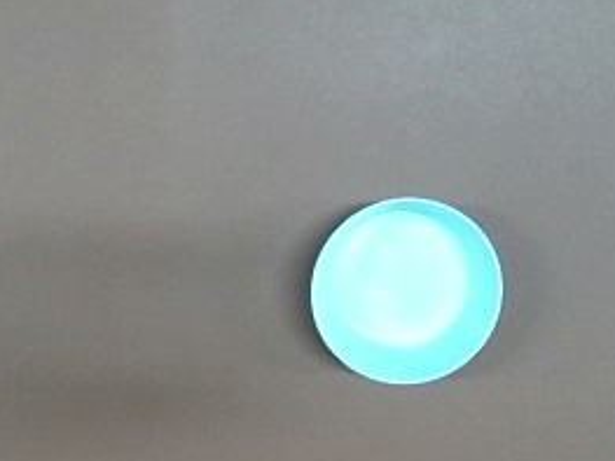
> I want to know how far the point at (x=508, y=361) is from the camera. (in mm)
630 mm
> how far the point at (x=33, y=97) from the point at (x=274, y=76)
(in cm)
16 cm
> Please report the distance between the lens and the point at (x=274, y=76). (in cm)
60 cm
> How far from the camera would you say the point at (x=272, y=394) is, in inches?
25 in
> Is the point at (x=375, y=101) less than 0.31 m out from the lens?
no
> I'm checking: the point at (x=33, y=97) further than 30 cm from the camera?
yes
